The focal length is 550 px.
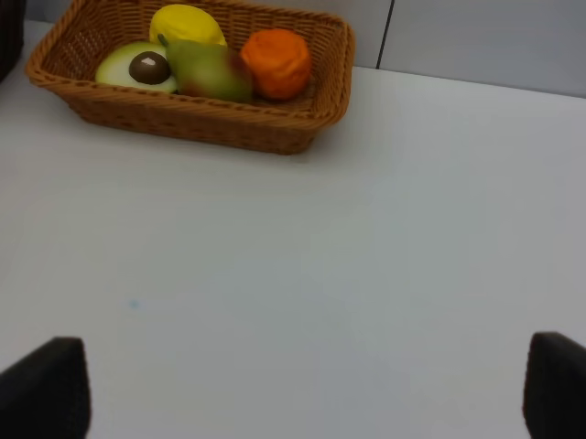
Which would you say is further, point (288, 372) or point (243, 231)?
point (243, 231)

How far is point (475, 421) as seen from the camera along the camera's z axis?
38.5 centimetres

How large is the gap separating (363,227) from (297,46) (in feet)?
0.66

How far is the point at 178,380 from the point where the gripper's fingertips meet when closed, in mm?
290

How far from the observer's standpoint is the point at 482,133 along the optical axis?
60.4 centimetres

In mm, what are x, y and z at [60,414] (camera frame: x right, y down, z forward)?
(-44, 36, 106)

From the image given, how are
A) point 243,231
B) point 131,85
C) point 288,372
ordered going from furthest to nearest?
1. point 131,85
2. point 243,231
3. point 288,372

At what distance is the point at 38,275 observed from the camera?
43.4 centimetres

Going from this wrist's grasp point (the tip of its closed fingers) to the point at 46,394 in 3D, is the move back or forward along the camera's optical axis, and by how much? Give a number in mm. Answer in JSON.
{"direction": "back", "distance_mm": 20}

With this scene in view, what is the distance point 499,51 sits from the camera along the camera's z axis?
63.5 cm

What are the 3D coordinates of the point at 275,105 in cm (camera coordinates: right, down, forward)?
(-1.8, -12.4, 58.2)

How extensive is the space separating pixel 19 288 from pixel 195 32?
29.6 cm

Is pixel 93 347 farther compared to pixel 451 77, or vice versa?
pixel 451 77

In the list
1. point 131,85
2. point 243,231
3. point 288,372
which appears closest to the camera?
point 288,372

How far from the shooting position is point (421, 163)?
563mm

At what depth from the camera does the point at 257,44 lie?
0.56m

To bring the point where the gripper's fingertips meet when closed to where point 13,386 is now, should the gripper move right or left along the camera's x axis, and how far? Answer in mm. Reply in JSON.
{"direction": "left", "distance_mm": 51}

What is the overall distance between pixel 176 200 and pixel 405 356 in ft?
0.79

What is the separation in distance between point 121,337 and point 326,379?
0.15 meters

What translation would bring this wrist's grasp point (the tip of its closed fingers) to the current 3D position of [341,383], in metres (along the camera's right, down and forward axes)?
(0.030, 0.084, 0.275)

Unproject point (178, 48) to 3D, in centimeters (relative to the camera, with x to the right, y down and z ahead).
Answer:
(-11.0, -16.8, 53.6)

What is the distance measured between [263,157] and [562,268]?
291 millimetres

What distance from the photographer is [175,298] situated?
430 mm

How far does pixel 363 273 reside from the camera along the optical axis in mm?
462

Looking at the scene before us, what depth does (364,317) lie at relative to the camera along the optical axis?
0.43 meters

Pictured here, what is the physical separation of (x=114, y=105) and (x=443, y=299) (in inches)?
13.24
